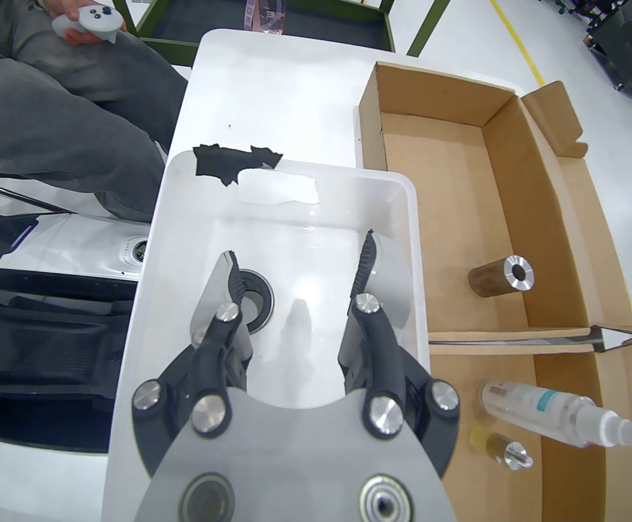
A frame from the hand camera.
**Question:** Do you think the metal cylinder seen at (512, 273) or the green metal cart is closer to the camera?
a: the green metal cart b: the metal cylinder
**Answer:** b

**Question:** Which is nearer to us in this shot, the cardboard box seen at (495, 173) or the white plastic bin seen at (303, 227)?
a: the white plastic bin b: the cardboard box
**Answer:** a

